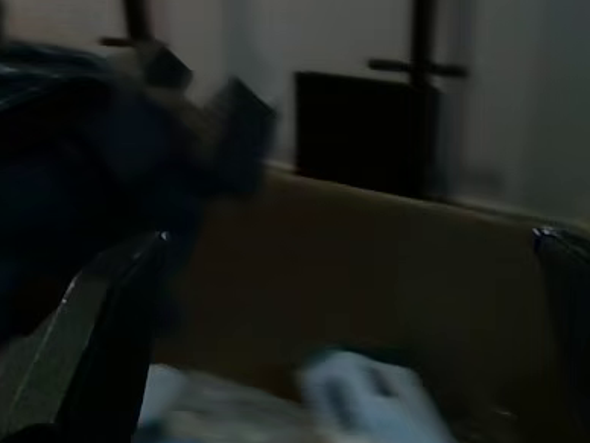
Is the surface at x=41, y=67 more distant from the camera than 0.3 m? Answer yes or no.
no
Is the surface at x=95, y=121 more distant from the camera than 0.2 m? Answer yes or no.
no
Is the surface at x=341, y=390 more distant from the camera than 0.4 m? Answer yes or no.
no
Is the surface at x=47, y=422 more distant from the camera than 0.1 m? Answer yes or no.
no
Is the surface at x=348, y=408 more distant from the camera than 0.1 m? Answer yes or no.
yes
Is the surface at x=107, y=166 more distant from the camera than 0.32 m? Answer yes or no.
no
